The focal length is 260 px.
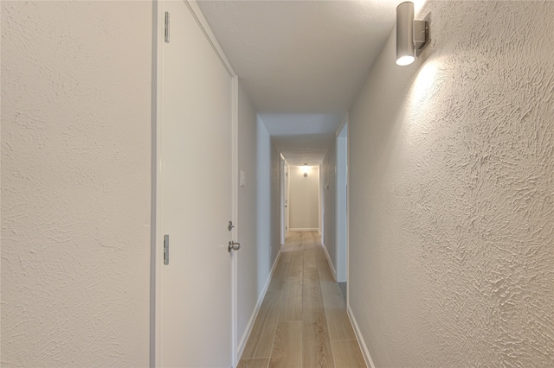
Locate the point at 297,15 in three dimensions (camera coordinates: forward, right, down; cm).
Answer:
(123, 10, -80)

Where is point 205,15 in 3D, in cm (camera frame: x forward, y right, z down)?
(125, -34, -81)

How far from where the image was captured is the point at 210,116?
4.63 feet

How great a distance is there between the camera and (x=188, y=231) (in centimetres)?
112

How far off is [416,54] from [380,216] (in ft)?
3.04

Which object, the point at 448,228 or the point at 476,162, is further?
the point at 448,228

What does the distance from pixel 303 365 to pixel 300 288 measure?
1.51 metres

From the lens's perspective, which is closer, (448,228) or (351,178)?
(448,228)

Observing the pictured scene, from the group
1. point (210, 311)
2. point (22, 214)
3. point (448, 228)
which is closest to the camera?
point (22, 214)

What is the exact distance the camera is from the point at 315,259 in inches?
193

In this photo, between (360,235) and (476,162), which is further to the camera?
(360,235)

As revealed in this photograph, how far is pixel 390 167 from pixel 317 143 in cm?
315

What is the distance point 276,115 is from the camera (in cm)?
287

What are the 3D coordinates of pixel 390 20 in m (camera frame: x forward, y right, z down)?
(1.29, 0.56, -0.81)

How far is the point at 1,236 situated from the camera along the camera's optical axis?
44 cm

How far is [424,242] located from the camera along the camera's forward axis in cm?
103

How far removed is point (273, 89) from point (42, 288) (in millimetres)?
1967

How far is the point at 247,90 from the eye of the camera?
218 centimetres

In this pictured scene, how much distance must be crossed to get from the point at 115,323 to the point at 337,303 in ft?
8.87

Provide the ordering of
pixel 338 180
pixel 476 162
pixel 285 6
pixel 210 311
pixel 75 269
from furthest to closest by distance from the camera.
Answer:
pixel 338 180 > pixel 210 311 > pixel 285 6 > pixel 476 162 > pixel 75 269

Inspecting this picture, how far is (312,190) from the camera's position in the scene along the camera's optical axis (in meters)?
8.50

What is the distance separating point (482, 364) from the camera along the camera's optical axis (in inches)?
27.3

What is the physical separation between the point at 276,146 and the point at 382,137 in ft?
10.2
